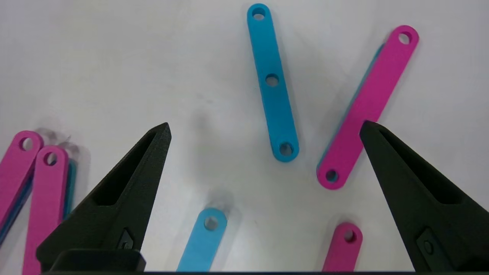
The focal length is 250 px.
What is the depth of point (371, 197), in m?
0.177
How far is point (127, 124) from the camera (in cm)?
17.9
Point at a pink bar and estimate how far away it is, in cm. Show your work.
Location: (345, 149)
Opposite edges: (325, 187), (410, 27)
Span in pixels = √((410 - 325)² + (187 - 27)²) = 181 px
Real span ≈ 12.9 cm
Distance = focal length × real span / span in pixels = 250 × 12.9 / 181 = 17.8 cm
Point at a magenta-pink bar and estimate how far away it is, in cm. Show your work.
Location: (340, 262)
Opposite edges: (330, 245), (358, 254)
Span in pixels = √((358 - 330)² + (254 - 245)²) = 29 px
Real span ≈ 2.0 cm
Distance = focal length × real span / span in pixels = 250 × 2.0 / 29 = 17.2 cm
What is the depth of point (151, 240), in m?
0.172
